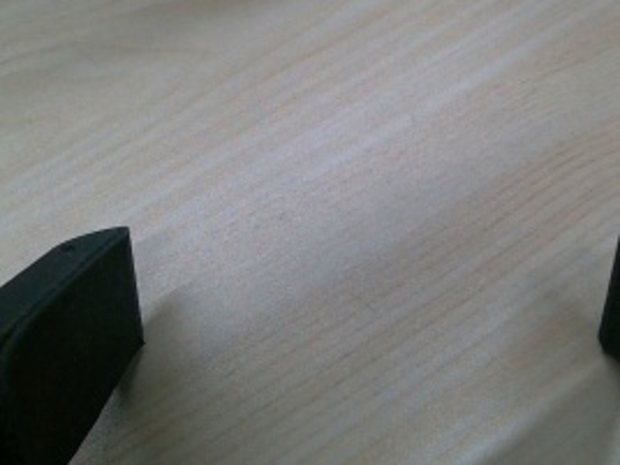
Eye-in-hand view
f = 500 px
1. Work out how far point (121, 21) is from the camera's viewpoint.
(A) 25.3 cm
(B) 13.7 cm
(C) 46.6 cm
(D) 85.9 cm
B
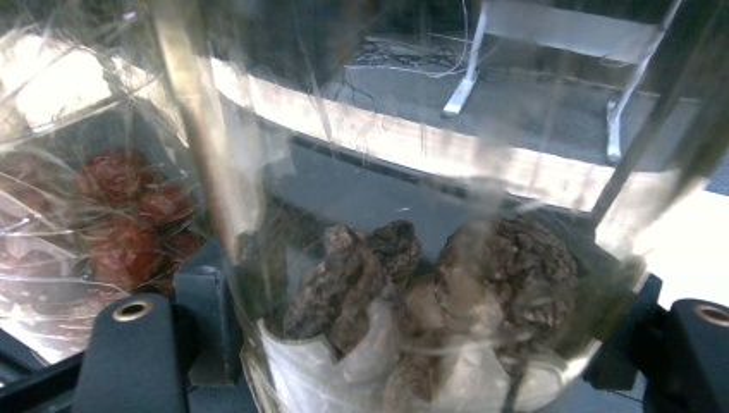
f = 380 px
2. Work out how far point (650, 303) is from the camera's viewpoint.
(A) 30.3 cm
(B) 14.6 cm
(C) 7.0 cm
C
